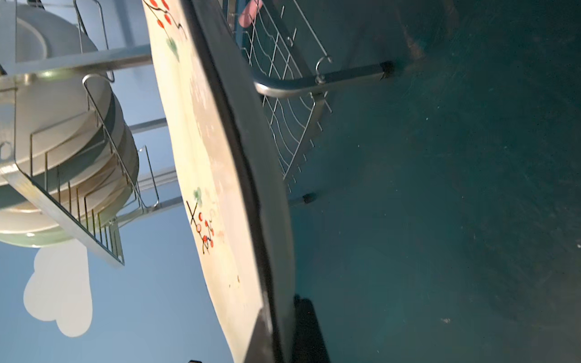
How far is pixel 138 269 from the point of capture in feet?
2.977

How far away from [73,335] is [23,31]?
81.1 centimetres

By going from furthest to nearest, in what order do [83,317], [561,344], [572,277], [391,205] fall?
[83,317] > [391,205] > [561,344] > [572,277]

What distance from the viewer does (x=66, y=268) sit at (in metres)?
0.863

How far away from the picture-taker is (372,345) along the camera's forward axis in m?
0.509

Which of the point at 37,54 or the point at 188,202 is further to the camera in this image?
the point at 37,54

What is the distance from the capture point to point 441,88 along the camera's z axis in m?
0.256

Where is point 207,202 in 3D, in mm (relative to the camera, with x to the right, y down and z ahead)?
(-45, 9, 163)

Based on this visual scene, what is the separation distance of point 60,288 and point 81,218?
697mm

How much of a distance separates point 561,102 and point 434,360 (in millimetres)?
303

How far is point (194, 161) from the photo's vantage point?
160mm

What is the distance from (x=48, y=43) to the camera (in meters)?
0.263

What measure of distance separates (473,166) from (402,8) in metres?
0.140

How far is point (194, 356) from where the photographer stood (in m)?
0.858

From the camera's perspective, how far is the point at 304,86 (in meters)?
0.264

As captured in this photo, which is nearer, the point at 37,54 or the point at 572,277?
the point at 572,277

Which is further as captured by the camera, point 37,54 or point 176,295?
point 176,295

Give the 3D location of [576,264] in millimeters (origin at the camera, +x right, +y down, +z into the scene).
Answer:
(184, 49, 215)

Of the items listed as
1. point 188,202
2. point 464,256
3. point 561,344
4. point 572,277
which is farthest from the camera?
point 464,256

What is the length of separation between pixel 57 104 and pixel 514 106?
357mm

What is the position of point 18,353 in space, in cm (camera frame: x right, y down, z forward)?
(-67.7, 39.6, 76.9)

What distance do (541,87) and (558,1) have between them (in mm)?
47

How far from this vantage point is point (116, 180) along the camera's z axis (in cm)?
36.3
